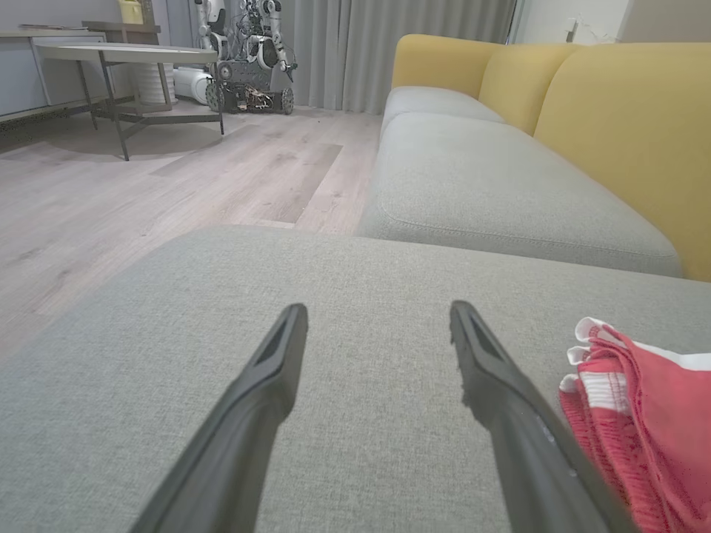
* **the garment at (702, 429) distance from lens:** 0.17 meters
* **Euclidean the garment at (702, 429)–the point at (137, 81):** 3.56 meters
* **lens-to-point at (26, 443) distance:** 0.20 meters
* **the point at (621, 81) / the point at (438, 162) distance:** 0.58 meters
